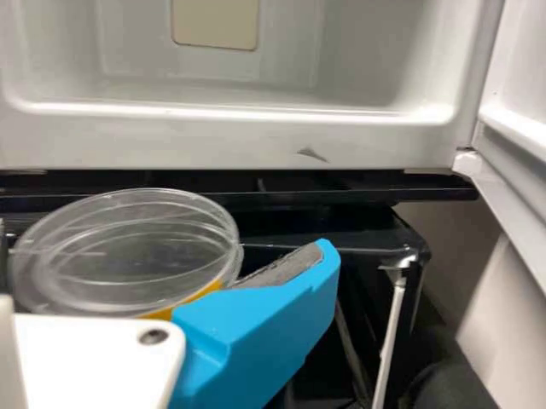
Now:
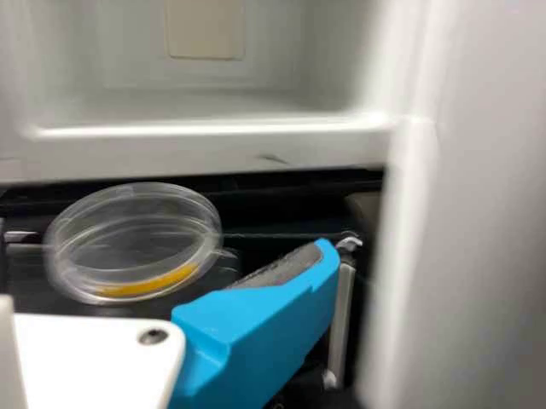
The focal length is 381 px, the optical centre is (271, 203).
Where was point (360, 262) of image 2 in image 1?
[410, 280]
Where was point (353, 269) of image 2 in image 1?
[402, 289]
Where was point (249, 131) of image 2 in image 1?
[284, 119]
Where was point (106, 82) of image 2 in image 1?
[104, 67]
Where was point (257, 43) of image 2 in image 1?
[274, 33]
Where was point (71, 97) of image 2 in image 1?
[65, 74]
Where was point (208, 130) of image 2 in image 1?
[235, 116]
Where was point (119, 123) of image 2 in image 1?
[126, 102]
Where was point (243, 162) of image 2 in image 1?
[274, 156]
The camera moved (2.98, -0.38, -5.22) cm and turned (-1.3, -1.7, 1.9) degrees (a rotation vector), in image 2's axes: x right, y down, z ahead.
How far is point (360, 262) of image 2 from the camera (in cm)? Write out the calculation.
Same point in image 1: (410, 280)
Lens distortion: small
Corrected for the turn = (410, 280) rotated by (1.3, 1.7, -1.9) degrees = (425, 267)
Shift in x = 425 - 360 = 65 px
Pixels from centre = 425 - 271 = 154 px
Depth = (focal length * move right - pixels from centre * move ahead) / shift = (381 * 2.98 - 154 * (-5.22)) / 65 = (1135.38 - (-803.88)) / 65 = 1939.26 / 65 = 29.8 cm
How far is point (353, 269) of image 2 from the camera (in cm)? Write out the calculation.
Same point in image 1: (402, 289)
Lens distortion: small
Corrected for the turn = (402, 289) rotated by (1.3, 1.7, -1.9) degrees = (417, 276)
Shift in x = 417 - 353 = 64 px
Pixels from centre = 417 - 271 = 146 px
Depth = (focal length * move right - pixels from centre * move ahead) / shift = (381 * 2.98 - 146 * (-5.22)) / 64 = (1135.38 - (-762.12)) / 64 = 1897.5 / 64 = 29.6 cm
